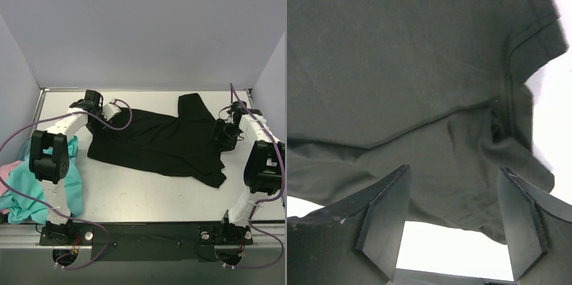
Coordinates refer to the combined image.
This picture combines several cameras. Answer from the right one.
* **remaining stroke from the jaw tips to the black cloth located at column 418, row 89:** 7.1 centimeters
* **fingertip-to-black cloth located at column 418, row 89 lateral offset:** left 2.9 centimeters
